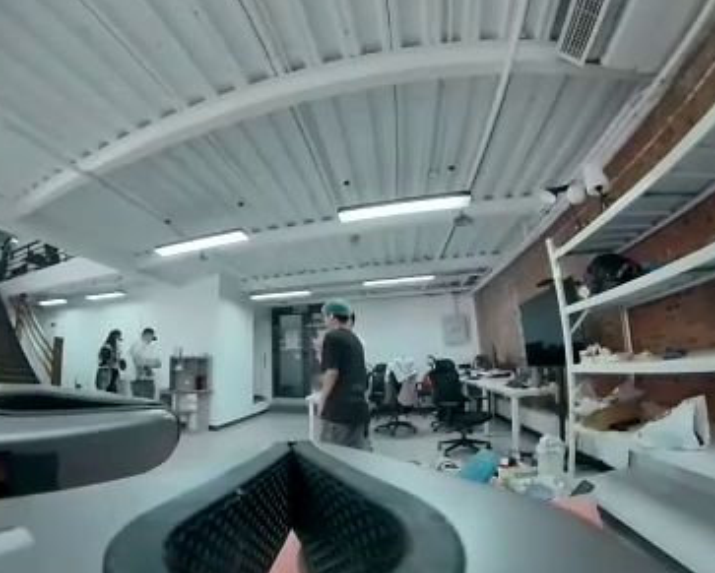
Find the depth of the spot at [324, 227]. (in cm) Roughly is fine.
361 cm

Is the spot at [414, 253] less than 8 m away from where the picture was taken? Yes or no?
yes

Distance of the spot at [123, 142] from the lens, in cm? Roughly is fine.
172 cm

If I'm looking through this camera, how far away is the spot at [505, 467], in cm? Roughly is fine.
217 cm

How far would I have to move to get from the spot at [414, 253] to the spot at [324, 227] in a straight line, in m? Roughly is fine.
1.96 m

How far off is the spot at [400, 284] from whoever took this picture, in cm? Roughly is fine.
543 cm

